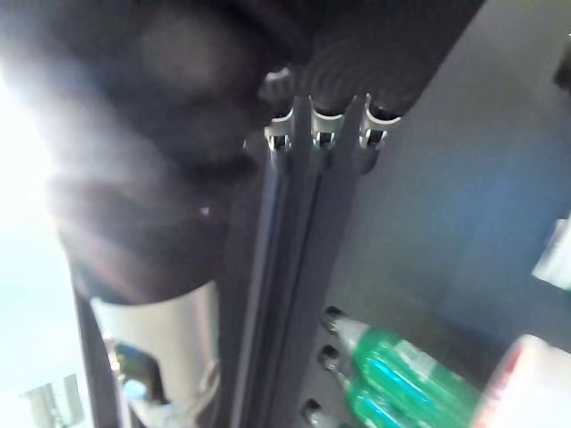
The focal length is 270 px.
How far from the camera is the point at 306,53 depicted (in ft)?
0.19

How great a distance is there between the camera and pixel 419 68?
0.233 feet

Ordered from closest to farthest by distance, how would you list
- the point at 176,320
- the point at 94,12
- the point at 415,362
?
1. the point at 94,12
2. the point at 176,320
3. the point at 415,362

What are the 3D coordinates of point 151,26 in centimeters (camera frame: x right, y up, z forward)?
(-1.8, 2.6, 3.8)

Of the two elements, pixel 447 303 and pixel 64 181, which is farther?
pixel 447 303

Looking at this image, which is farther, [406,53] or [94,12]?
[406,53]

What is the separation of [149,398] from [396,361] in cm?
27.3

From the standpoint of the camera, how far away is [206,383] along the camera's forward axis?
0.07 m

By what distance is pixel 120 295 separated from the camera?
0.197 feet

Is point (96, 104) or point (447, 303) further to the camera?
point (447, 303)

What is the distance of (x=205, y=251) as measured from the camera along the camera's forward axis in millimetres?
63

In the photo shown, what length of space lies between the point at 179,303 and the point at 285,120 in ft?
0.34

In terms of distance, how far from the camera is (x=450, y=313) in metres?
0.31

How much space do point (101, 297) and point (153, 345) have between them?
0.02 metres

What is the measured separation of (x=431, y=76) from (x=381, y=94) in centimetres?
1.3

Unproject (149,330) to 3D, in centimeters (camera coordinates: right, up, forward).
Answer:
(-3.3, -2.8, 6.3)

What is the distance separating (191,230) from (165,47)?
0.110 feet

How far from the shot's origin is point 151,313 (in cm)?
6.2

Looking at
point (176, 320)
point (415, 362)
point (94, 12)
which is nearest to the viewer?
point (94, 12)

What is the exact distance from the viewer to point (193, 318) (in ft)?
0.22

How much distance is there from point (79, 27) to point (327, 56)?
0.156ft

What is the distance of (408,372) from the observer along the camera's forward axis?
0.26 metres

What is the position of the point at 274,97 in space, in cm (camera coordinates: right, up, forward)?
(-0.3, 3.1, 7.2)
